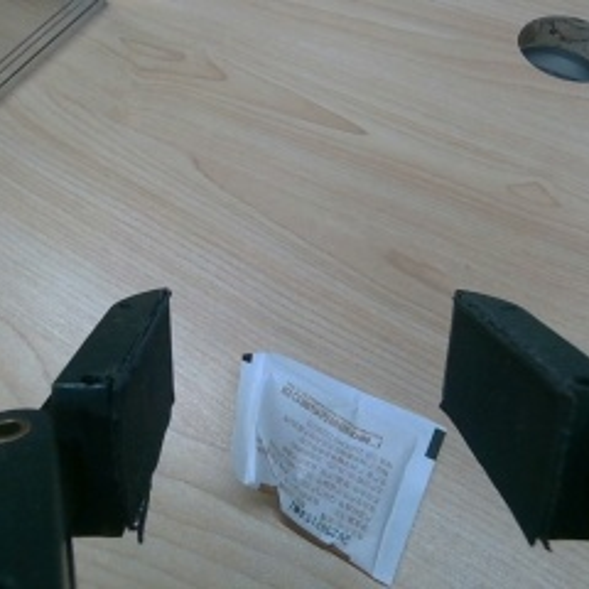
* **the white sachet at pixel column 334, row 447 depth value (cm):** 16.2
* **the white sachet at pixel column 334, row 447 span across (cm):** 6.0
